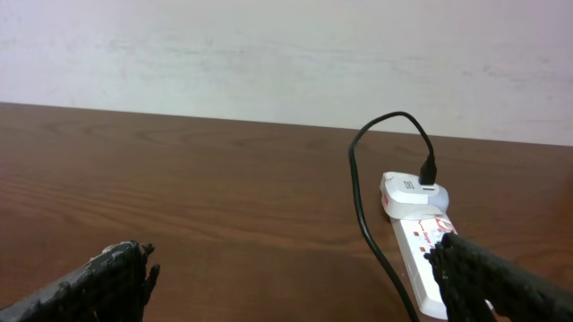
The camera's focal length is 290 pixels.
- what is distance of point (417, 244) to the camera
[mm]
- around 296 millimetres
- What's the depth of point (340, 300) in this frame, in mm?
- around 267 millimetres
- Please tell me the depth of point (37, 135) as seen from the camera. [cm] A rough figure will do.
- around 55 centimetres
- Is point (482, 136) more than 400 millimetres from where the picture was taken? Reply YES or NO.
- YES
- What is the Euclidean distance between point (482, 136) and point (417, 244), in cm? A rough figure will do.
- around 43 centimetres
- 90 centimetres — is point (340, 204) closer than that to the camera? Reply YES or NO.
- YES
